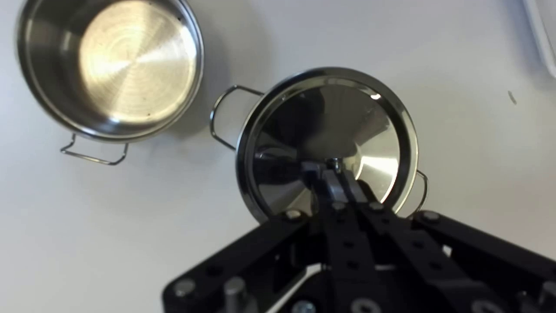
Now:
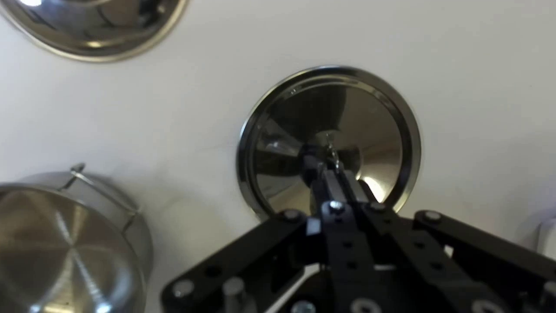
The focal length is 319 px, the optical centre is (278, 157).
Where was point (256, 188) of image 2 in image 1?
moved
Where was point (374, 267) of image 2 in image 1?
on the gripper
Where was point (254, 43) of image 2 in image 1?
out of view
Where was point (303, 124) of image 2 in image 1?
moved
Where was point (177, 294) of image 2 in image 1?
on the gripper
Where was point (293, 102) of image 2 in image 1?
moved
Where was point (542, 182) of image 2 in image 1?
out of view
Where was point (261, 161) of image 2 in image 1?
moved
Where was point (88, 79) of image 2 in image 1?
out of view
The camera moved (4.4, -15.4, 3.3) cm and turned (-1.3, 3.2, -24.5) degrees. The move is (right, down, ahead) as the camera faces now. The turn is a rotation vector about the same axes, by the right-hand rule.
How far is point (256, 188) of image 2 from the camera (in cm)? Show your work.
Match in image 1: it moved, so can't triangulate
Depth ≈ 16.5 cm
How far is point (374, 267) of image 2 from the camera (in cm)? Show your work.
Match in image 1: it moves with the camera, so can't triangulate
Depth ≈ 9.0 cm
